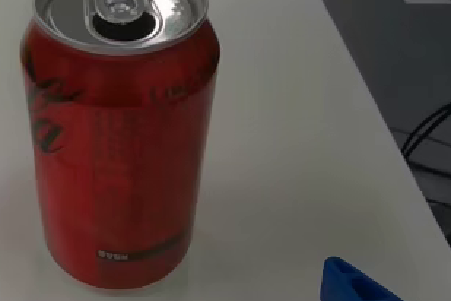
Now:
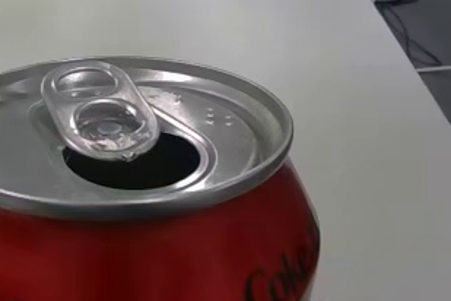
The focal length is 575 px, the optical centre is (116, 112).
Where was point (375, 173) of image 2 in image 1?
[260, 26]
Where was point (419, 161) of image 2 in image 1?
[293, 16]
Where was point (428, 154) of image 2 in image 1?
[300, 11]
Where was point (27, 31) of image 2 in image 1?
out of view
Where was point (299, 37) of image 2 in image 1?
out of view
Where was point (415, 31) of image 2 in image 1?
out of view
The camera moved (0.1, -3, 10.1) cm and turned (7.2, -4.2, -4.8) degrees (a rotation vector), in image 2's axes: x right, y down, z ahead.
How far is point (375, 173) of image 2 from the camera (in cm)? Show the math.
Same point in image 1: (260, 26)
Lens distortion: small
Corrected for the turn = (260, 26) rotated by (-7.2, 4.2, 4.8) degrees = (308, 112)
Disparity in x = 308 - 375 = -67 px
Pixels from centre = 308 - 116 = 192 px
Depth = (focal length * move right - pixels from centre * move ahead) / disparity = (575 * 0.1 - 192 * 10.1) / (-67) = (57.5 - 1939.2) / (-67) = -1881.7 / (-67) = 28.1 cm
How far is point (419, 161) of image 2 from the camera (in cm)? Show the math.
Same point in image 1: (293, 16)
Lens distortion: small
Corrected for the turn = (293, 16) rotated by (-7.2, 4.2, 4.8) degrees = (343, 105)
Disparity in x = 343 - 419 = -76 px
Pixels from centre = 343 - 116 = 227 px
Depth = (focal length * move right - pixels from centre * move ahead) / disparity = (575 * 0.1 - 227 * 10.1) / (-76) = (57.5 - 2292.7) / (-76) = -2235.2 / (-76) = 29.4 cm
